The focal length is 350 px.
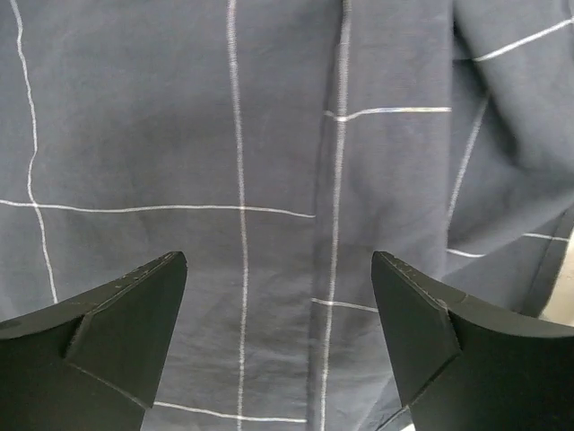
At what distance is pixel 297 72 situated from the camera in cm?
14.2

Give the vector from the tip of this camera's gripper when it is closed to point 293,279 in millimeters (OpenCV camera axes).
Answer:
(8, 12, 20)

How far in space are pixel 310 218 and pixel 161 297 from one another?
0.071 metres

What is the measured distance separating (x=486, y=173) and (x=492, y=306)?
0.091m

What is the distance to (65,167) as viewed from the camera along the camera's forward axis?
162mm

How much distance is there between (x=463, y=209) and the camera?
16.3 centimetres

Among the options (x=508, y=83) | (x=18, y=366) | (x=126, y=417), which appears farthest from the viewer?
(x=508, y=83)

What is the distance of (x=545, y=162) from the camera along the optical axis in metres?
0.147

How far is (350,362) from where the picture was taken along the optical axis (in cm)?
16.6

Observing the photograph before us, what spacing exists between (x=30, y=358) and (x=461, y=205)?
16.4cm

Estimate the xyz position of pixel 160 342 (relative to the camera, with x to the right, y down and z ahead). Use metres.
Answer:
(-0.046, 0.044, 0.125)

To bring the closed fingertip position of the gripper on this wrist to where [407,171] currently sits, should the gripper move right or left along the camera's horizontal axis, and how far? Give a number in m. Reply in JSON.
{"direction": "right", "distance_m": 0.052}

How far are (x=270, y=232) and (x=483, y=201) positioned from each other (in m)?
0.100

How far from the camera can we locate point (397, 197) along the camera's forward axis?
0.140 m

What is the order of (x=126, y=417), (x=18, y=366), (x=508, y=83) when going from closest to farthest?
(x=18, y=366), (x=126, y=417), (x=508, y=83)

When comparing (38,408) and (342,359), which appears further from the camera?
(342,359)

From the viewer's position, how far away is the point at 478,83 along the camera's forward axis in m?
0.145

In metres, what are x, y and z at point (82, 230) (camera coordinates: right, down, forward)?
(-0.103, 0.005, 0.173)

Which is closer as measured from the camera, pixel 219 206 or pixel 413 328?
pixel 413 328

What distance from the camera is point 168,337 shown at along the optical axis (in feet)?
0.433

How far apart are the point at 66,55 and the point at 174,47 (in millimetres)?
48

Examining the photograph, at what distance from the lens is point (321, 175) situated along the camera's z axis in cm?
15.1

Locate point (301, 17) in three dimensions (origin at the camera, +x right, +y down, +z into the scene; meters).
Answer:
(0.005, -0.080, 0.137)

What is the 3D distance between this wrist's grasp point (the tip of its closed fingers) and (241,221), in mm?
27

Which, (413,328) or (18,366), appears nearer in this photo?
(18,366)

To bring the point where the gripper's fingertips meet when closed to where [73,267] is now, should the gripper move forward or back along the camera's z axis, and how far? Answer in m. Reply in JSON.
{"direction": "forward", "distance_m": 0.031}

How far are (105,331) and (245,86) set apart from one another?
0.106 m
